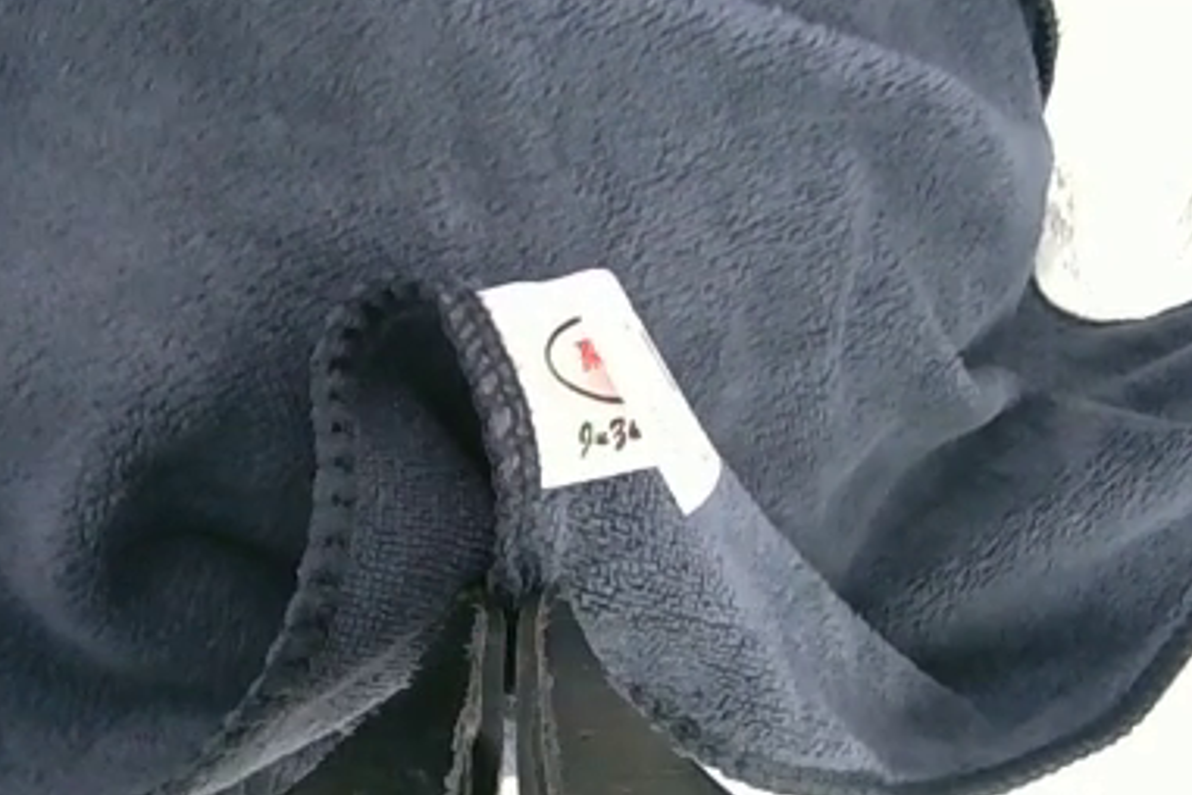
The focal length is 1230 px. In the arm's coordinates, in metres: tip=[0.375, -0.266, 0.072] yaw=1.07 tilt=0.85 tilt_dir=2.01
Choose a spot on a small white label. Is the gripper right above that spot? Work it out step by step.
Small white label: pixel (608, 408)
Spot straight below the gripper: (304, 504)
Error right in the picture: about 0.008 m
Error up in the picture: about 0.026 m
Picture right, in the arm's axes = (cos(yaw), sin(yaw)) = (cos(1.07), sin(1.07)) = (0.480, 0.877)
Picture up, in the arm's axes = (-sin(yaw), cos(yaw)) = (-0.877, 0.480)
Move = error right * picture right + error up * picture up = 0.008 * (0.480, 0.877) + 0.026 * (-0.877, 0.480) = (-0.019, 0.019) m
Goal = tip + move = (0.375, -0.266) + (-0.019, 0.019) = (0.356, -0.247) m
Distance to move = sqrt((-0.019)^2 + 0.019^2) = 0.027 m
Lined up (within 0.02 m)? 0.027 >= 0.02, so no
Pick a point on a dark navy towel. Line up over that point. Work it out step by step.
Dark navy towel: pixel (17, 380)
Spot straight below the gripper: (304, 504)
Error right in the picture: about -0.048 m
Error up in the picture: about 0.029 m
Picture right, in the arm's axes = (cos(yaw), sin(yaw)) = (cos(1.07), sin(1.07)) = (0.480, 0.877)
Picture up, in the arm's axes = (-sin(yaw), cos(yaw)) = (-0.877, 0.480)
Move = error right * picture right + error up * picture up = -0.048 * (0.480, 0.877) + 0.029 * (-0.877, 0.480) = (-0.048, -0.028) m
Goal = tip + move = (0.375, -0.266) + (-0.048, -0.028) = (0.327, -0.294) m
Distance to move = sqrt((-0.048)^2 + (-0.028)^2) = 0.056 m
Lined up before moving (within 0.02 m)? 0.056 >= 0.02, so no
